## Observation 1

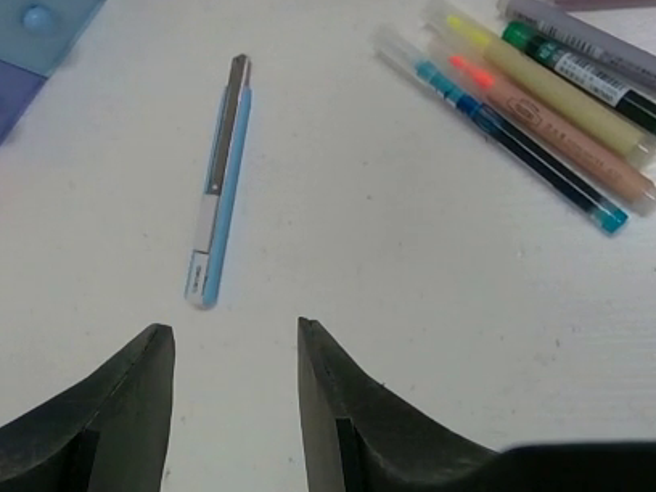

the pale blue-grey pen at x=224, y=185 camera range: 348 millimetres
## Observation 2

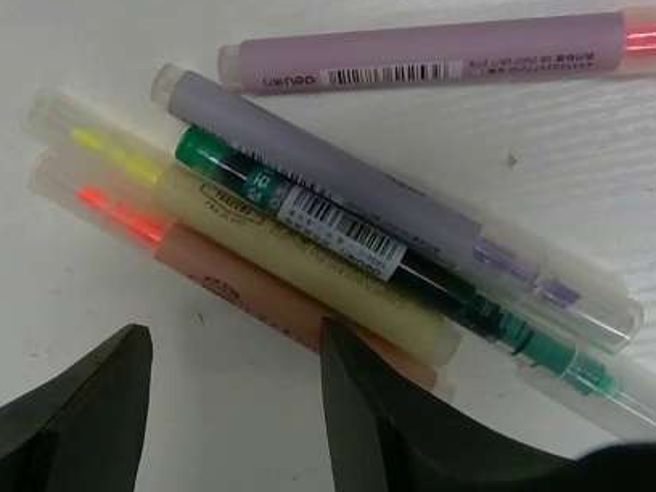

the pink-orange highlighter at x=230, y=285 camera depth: 157 millimetres
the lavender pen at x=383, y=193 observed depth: 142 millimetres
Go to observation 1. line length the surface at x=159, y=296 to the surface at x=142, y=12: 187 millimetres
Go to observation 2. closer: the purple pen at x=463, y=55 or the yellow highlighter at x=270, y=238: The purple pen
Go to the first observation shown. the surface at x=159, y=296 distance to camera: 369 millimetres
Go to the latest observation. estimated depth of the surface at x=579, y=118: 141 millimetres
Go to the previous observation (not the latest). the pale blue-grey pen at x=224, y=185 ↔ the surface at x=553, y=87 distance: 170 millimetres
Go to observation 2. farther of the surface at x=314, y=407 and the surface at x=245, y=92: The surface at x=314, y=407
